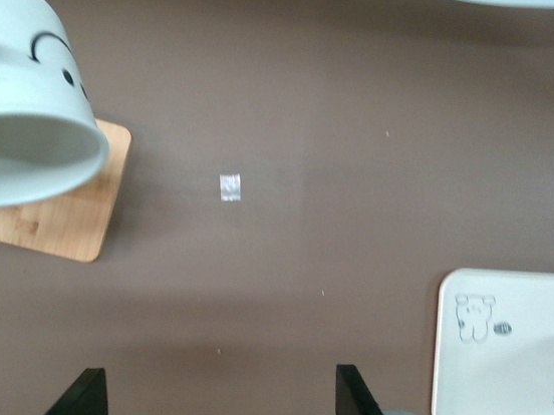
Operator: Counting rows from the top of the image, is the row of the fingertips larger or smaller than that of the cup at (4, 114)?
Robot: Larger.
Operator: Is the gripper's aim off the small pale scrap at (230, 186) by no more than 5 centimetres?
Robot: No.
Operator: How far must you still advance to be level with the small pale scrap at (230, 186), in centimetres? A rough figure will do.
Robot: 31 centimetres.
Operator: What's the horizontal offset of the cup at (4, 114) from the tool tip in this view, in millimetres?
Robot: 90 millimetres to the left.
